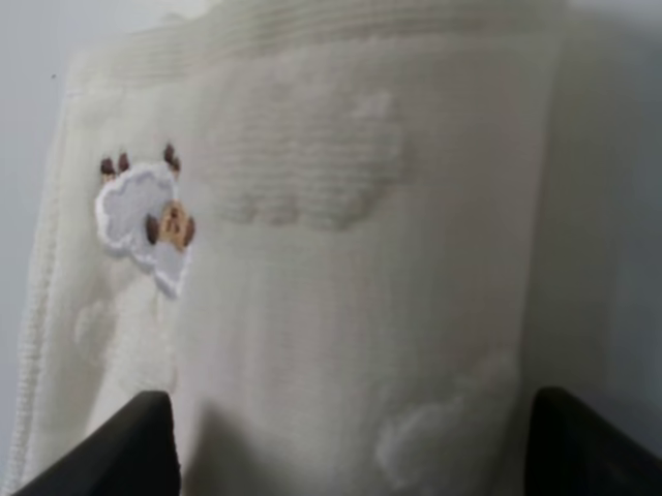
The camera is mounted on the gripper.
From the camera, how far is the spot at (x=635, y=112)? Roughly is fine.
In camera coordinates, the spot at (x=635, y=112) has a depth of 10 centimetres.

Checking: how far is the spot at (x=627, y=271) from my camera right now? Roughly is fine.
The spot at (x=627, y=271) has a depth from the camera of 10 centimetres.

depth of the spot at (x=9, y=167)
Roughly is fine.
The range from the camera to the spot at (x=9, y=167) is 22 centimetres.

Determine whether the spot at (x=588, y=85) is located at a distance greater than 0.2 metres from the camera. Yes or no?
No

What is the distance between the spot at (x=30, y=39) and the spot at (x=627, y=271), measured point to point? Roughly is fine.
The actual distance between the spot at (x=30, y=39) and the spot at (x=627, y=271) is close to 20 centimetres.

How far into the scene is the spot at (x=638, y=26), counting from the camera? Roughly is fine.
The spot at (x=638, y=26) lies at roughly 10 centimetres from the camera.

